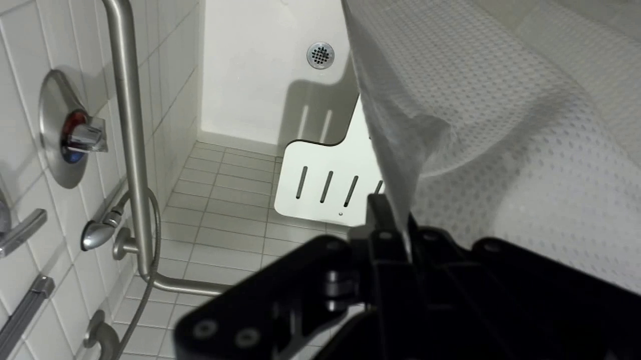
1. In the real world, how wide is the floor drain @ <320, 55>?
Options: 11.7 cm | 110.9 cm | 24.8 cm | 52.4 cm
11.7 cm
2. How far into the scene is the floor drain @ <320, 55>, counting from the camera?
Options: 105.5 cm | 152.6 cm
152.6 cm
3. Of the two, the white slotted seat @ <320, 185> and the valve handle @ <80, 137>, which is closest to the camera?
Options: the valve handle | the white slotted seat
the valve handle
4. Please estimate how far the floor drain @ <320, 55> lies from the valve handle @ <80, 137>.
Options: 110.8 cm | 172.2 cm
110.8 cm
